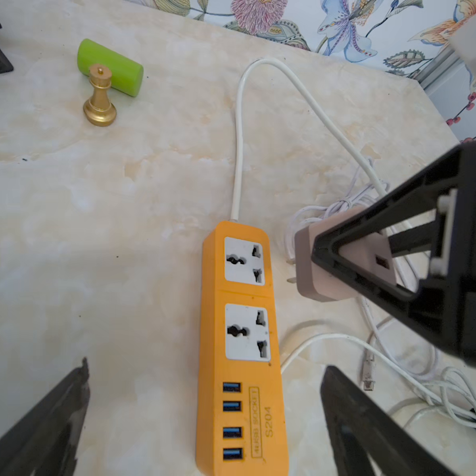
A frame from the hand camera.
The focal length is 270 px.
Sweeping your gaze from the left side of the picture, which of the lime-green cylinder at 127,70 or the orange power strip would you notice earlier? -> the lime-green cylinder
Of the statements the lime-green cylinder at 127,70 is nearer or the orange power strip is nearer, regarding closeness to the lens, which one holds? -> the orange power strip is nearer
If a radar at the camera scanned the scene, which of the lime-green cylinder at 127,70 or the orange power strip would give the longer echo delay? -> the lime-green cylinder
Starting at the orange power strip and applying the offset to the lime-green cylinder at 127,70 twice, on which side of the lime-green cylinder at 127,70 do you land, left or right? -> left
